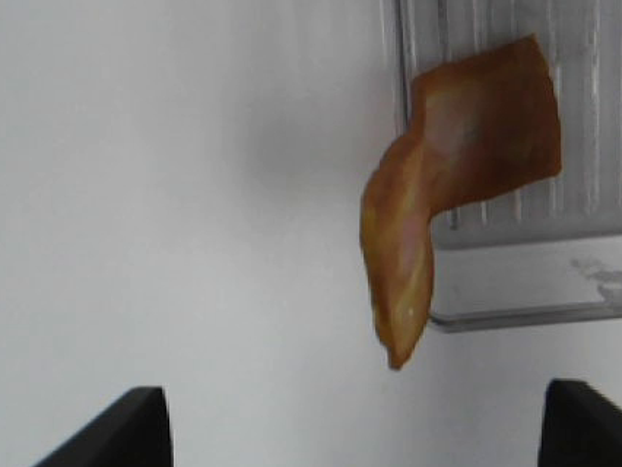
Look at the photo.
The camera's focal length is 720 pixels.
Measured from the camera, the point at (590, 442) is 4 inches away.
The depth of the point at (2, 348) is 10 inches.
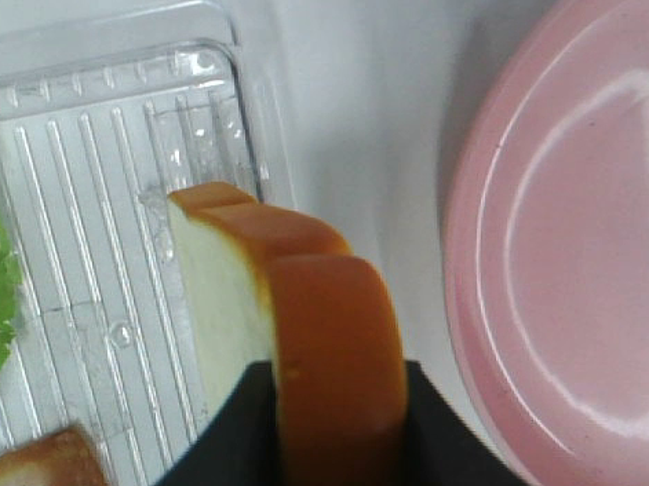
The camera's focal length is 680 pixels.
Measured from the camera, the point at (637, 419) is 9 inches away.
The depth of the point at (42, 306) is 10 inches.
